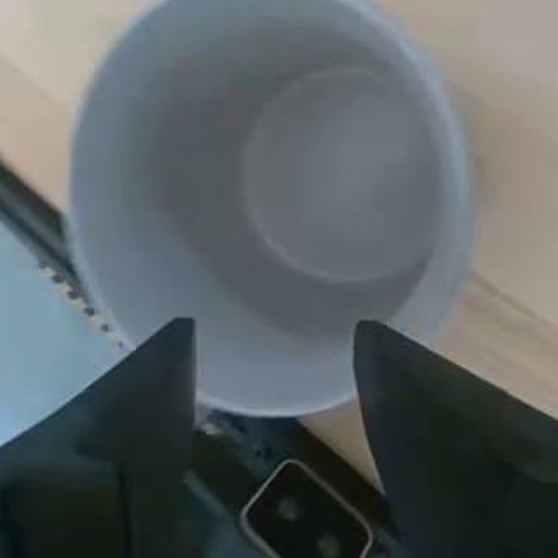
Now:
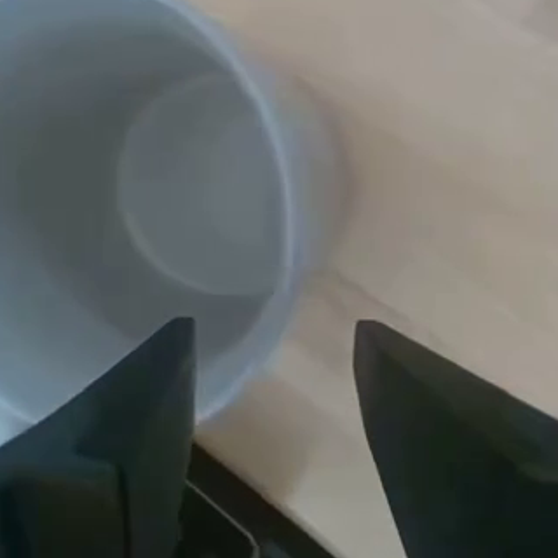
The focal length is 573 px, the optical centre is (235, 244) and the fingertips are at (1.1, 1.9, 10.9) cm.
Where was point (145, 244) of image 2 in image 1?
[268, 237]
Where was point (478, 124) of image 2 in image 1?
out of view
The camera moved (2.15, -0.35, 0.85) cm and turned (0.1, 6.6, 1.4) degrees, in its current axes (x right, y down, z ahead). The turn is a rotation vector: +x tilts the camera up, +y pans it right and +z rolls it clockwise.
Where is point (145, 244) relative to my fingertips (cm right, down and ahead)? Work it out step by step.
Same point in image 1: (268, 237)
Lens distortion: small
Without the rotation = (268, 237) rotated by (-0.1, -6.6, -1.4) degrees = (202, 238)
Parallax in x = 202 - 145 = 57 px
Pixels from centre = 202 - 235 = -33 px
Depth = (focal length × move right - pixels from centre × move ahead) / parallax = (573 × 2.15 - (-33) × 0.85) / 57 = (1231.95 - (-28.05)) / 57 = 1260 / 57 = 22.1 cm
Right of the camera = (x - centre x) × depth / focal length = (145 - 235) × 22.1 / 573 = -3.5 cm
Down from the camera = (y - centre y) × depth / focal length = (244 - 244) × 22.1 / 573 = 0.0 cm
From the fingertips = (right, down, depth) - fingertips = (-3.5, 0.0, 22.1) - (1.1, 1.9, 10.9) = (-4.6, -1.9, 11.2) cm
Between the fingers? no
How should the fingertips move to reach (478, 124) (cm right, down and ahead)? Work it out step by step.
Same point in image 1: out of view, so can't triangulate
Depth by eye ≈ 17.8 cm
Right of the camera = (x - centre x) × depth / focal length = (478 - 235) × 17.8 / 573 = 7.5 cm
Down from the camera = (y - centre y) × depth / focal length = (124 - 244) × 17.8 / 573 = -3.7 cm
From the fingertips = (right, down, depth) - fingertips = (7.5, -3.7, 17.8) - (1.1, 1.9, 10.9) = (6.4, -5.6, 6.9) cm
Between the fingers? no
